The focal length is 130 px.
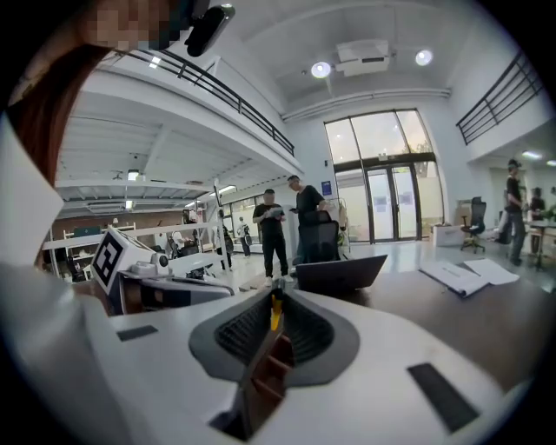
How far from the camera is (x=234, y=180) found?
380.7 centimetres

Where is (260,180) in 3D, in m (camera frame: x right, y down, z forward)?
(-0.652, -1.443, 4.262)

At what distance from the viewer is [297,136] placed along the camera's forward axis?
12.658ft

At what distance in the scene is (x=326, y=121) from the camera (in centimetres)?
360.0

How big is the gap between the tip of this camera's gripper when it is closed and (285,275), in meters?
2.247

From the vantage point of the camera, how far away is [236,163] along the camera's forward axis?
2836 millimetres

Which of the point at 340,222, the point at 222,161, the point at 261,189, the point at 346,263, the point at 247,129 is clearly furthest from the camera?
the point at 261,189

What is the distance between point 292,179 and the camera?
183.4 centimetres

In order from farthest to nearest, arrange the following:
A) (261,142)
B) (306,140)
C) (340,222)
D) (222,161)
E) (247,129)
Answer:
(306,140), (340,222), (222,161), (261,142), (247,129)

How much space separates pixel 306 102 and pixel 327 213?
435.5 cm

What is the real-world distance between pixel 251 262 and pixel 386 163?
16.504ft

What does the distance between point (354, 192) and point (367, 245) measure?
1.631 metres

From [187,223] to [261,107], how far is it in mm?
3491

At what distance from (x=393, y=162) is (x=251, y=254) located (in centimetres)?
578.5

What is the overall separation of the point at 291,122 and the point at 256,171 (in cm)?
234.3

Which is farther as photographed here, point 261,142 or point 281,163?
point 281,163

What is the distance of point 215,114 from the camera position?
1.357 m

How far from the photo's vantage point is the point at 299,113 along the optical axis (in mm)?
3479

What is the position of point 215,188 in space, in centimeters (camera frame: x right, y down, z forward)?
(-74.0, -40.1, 138.7)

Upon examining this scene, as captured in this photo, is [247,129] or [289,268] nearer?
[247,129]

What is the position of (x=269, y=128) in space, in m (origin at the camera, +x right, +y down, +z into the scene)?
(-0.248, -2.412, 2.893)

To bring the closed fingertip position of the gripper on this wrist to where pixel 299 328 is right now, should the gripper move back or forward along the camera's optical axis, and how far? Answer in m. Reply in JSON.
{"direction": "back", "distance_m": 0.024}

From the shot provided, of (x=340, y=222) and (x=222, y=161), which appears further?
(x=340, y=222)

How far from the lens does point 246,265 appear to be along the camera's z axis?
367.2 centimetres

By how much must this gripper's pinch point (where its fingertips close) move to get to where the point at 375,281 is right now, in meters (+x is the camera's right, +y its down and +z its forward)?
(0.469, 0.226, 0.409)

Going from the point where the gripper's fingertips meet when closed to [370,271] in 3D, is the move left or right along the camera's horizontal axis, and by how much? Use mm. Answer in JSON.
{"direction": "right", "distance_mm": 314}

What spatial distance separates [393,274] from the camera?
53.3cm
